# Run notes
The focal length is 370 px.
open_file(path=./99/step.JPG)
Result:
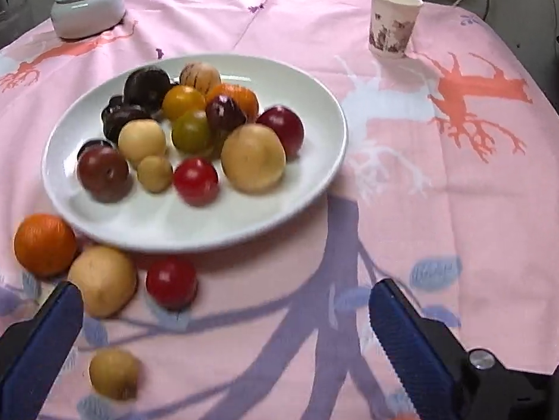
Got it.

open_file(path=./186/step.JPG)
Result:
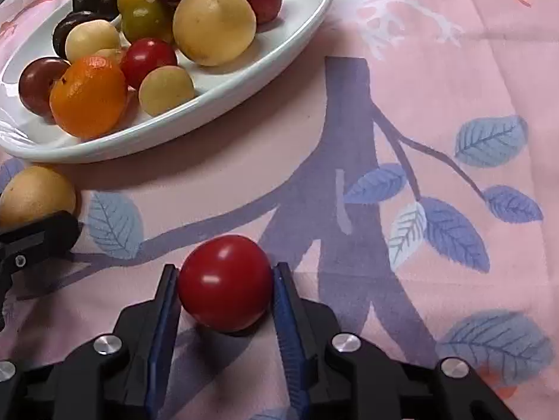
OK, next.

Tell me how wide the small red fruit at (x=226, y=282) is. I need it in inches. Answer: Best guess: 1.3 in.
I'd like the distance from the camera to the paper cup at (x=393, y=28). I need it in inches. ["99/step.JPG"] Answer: 15.7 in.
